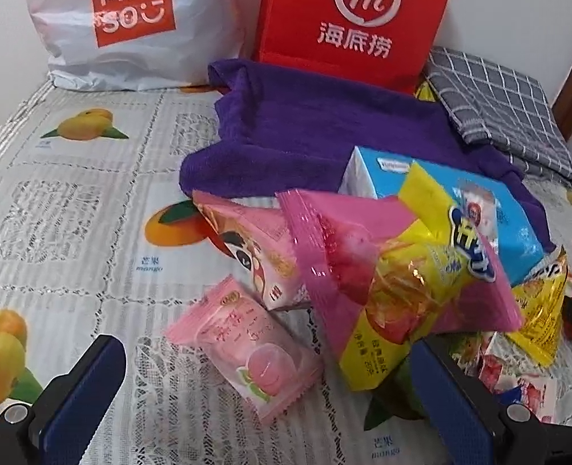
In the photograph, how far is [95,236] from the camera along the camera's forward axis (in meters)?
0.208

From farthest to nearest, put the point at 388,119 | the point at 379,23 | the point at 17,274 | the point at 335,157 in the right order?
1. the point at 388,119
2. the point at 379,23
3. the point at 335,157
4. the point at 17,274

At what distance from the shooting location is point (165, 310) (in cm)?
18.6

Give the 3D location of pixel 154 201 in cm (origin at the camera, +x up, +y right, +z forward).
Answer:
(2.2, -9.5, 24.1)

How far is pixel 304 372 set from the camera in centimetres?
16.5

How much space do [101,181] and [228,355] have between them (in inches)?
6.90

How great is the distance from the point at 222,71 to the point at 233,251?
256 mm

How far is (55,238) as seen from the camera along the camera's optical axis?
19.8cm

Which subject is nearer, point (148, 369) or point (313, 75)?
point (148, 369)

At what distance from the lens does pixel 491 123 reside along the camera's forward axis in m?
0.402

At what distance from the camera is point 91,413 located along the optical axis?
0.247ft

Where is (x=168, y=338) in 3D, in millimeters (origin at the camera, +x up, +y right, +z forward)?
(-57, -63, 174)

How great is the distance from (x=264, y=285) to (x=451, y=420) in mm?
131

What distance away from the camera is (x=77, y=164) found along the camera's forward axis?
9.88 inches

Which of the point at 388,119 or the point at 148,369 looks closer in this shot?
the point at 148,369

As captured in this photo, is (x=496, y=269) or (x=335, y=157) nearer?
(x=496, y=269)

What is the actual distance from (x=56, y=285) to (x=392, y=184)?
0.718 feet

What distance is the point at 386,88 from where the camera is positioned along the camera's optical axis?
438 millimetres

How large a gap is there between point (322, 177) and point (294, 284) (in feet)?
0.380

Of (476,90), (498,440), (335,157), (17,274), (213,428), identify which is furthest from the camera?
(476,90)

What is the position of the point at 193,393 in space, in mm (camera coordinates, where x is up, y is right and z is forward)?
(-79, -45, 156)

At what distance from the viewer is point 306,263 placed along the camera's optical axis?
16.6cm

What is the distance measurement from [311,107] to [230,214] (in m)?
0.264
